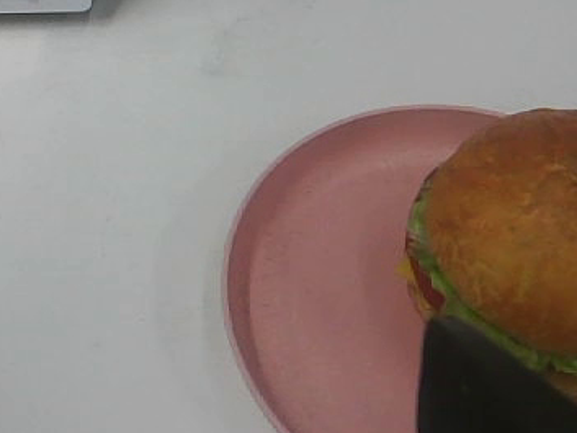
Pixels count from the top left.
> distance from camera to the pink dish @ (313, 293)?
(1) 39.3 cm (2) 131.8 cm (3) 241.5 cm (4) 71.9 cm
(1)
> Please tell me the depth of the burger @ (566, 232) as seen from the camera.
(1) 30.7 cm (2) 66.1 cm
(1)
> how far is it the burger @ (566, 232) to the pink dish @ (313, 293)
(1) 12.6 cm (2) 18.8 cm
(1)
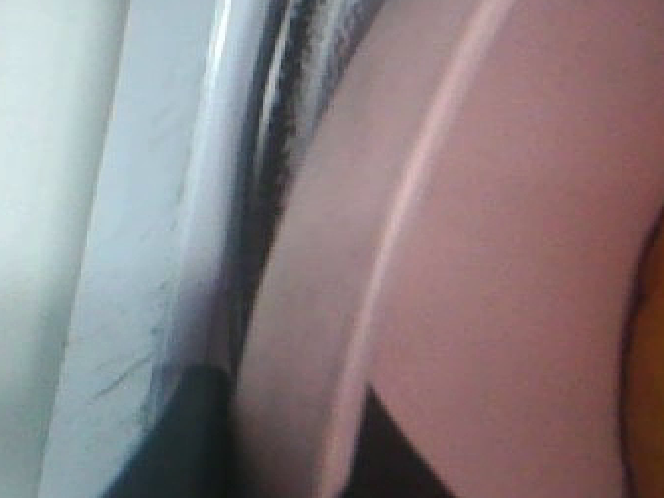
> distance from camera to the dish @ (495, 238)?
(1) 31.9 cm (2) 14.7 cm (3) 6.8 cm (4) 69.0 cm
(2)
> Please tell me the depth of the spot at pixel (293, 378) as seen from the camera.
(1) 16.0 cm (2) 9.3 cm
(2)
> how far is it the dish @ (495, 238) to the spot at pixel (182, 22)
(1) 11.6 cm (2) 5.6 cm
(2)
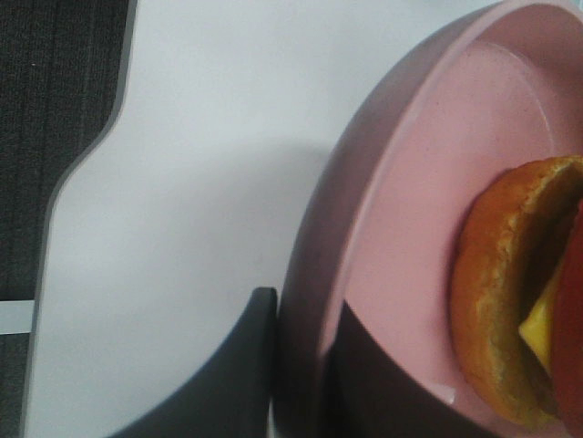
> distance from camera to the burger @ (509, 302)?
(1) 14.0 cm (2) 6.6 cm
(1)
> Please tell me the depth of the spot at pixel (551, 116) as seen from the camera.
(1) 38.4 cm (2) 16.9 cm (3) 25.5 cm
(2)
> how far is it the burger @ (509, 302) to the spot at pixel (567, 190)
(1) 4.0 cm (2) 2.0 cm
(1)
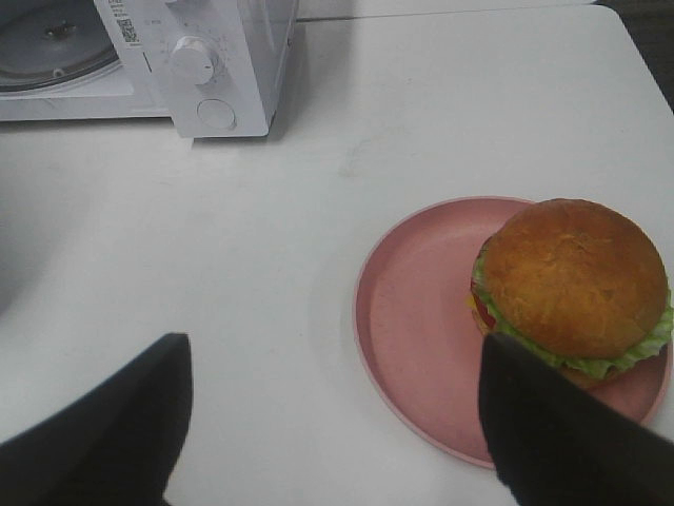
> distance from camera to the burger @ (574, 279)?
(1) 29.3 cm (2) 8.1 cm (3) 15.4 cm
(1)
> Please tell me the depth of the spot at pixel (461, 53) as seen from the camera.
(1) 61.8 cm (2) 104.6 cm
(1)
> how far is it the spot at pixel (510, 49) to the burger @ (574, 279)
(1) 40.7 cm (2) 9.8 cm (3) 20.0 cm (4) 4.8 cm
(1)
